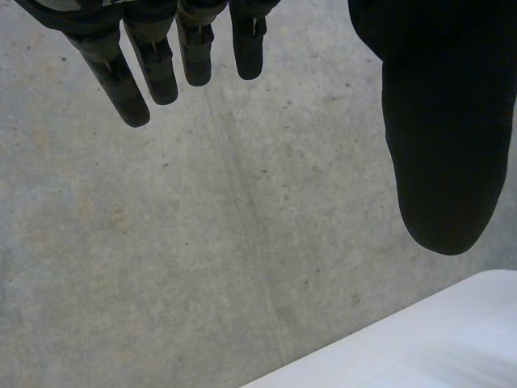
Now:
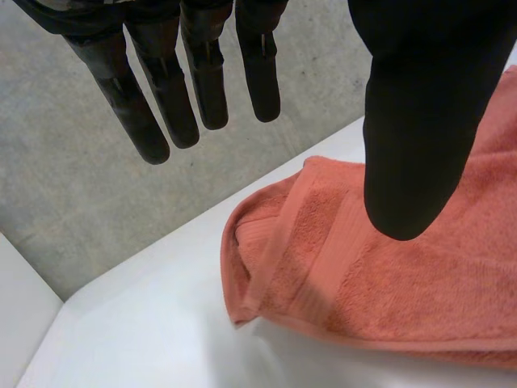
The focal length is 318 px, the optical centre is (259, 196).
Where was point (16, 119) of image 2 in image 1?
[25, 290]
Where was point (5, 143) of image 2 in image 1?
[2, 312]
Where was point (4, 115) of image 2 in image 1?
[15, 285]
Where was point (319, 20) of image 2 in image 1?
[326, 238]
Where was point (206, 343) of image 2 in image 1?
out of view
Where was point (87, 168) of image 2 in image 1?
[73, 349]
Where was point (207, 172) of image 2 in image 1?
[193, 370]
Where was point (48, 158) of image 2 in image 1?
[37, 333]
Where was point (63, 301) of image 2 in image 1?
out of view
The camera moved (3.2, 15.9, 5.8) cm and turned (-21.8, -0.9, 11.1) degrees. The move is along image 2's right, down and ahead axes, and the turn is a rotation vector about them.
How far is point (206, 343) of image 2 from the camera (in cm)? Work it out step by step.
Same point in image 1: out of view, so can't triangulate
Depth by eye: about 28.8 cm
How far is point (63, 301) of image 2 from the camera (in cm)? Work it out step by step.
Same point in image 1: out of view, so can't triangulate
Depth by eye: about 62.0 cm
